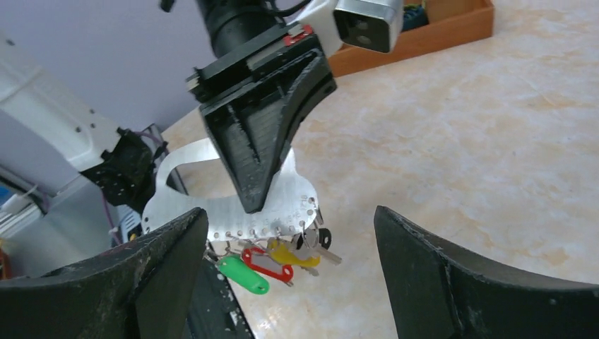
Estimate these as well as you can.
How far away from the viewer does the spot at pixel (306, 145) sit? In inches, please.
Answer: about 19.5 inches
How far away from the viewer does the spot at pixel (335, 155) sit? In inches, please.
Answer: about 18.1 inches
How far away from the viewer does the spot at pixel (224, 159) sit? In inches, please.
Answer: about 8.6 inches
